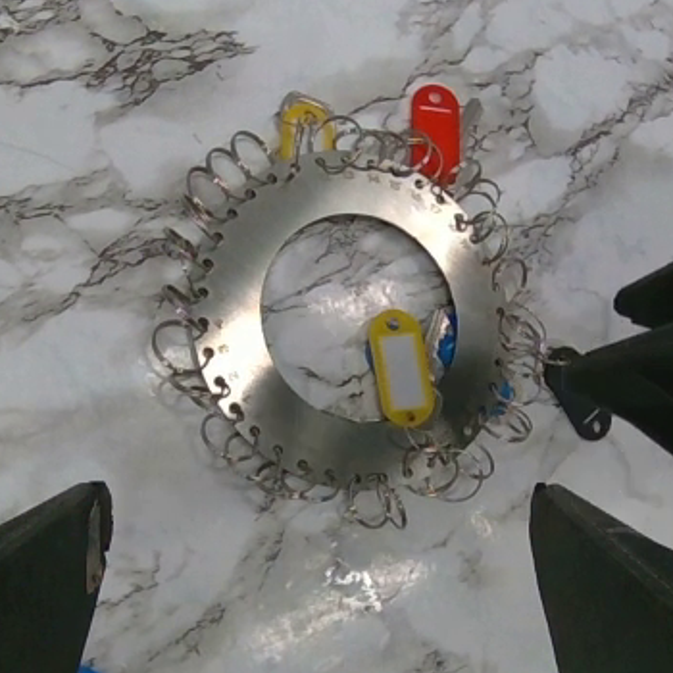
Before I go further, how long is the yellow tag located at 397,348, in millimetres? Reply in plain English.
The length of the yellow tag located at 397,348 is about 49 millimetres.
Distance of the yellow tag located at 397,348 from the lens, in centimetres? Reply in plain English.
In camera coordinates, the yellow tag located at 397,348 has a depth of 30.8 centimetres.
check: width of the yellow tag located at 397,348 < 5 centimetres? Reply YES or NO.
YES
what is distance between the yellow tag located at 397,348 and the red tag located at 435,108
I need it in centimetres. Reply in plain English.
The vector from the yellow tag located at 397,348 to the red tag located at 435,108 has a length of 11.5 centimetres.
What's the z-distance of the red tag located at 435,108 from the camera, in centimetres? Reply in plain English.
Seen from the camera, the red tag located at 435,108 lies at a depth of 33.5 centimetres.
